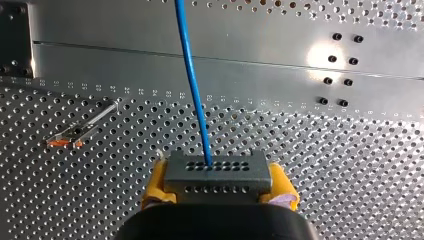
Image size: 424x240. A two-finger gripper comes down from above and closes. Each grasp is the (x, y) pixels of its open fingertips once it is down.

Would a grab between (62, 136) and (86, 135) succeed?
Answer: No

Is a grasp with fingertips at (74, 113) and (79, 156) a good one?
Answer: Yes

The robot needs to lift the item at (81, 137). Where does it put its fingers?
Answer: [[68, 109], [79, 158]]

